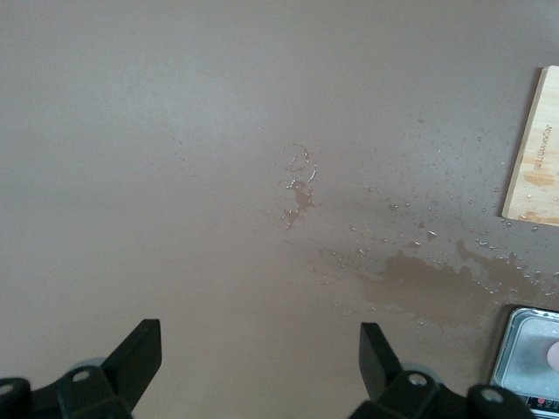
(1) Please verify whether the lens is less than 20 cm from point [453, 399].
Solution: yes
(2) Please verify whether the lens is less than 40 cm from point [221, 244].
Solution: no
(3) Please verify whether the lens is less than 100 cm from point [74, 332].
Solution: yes
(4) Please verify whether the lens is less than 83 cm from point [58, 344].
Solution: yes
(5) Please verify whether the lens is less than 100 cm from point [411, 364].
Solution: yes
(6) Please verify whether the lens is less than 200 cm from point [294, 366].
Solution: yes
